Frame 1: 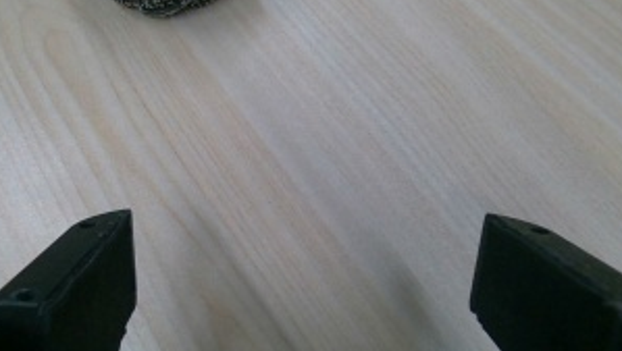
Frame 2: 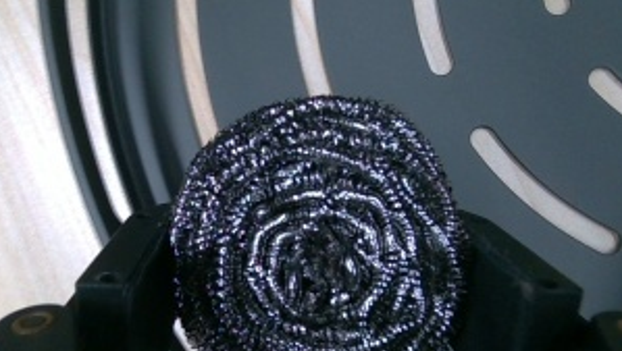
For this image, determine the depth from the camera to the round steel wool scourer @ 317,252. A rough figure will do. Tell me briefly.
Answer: Roughly 64 mm.
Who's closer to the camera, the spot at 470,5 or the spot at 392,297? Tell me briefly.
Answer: That would be the spot at 392,297.
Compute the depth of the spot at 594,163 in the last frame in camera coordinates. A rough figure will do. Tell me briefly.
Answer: Around 154 mm.
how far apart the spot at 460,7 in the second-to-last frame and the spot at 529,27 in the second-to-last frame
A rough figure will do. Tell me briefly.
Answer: Just about 22 mm.
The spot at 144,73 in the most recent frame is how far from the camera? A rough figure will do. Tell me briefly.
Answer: I'd estimate 153 mm.
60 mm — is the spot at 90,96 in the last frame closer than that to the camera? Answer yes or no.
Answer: no
